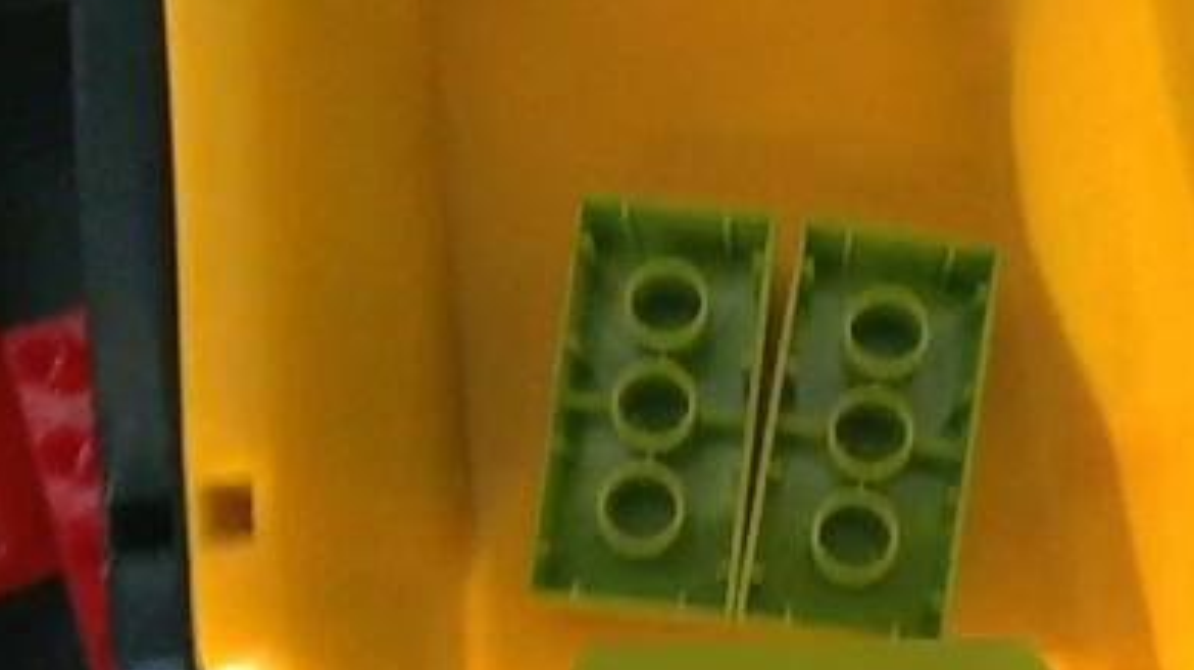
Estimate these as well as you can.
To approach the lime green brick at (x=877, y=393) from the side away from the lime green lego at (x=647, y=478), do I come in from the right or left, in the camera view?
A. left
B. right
B
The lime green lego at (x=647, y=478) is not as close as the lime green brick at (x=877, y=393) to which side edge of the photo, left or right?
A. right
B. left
A
